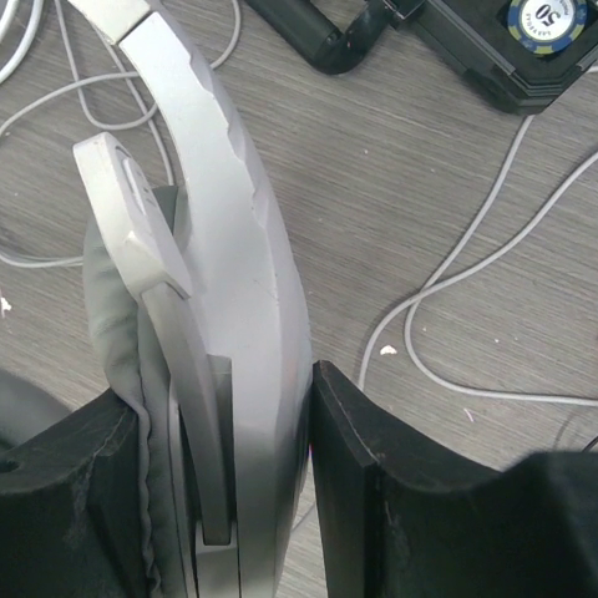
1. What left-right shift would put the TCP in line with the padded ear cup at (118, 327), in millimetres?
It comes to 24 millimetres left.
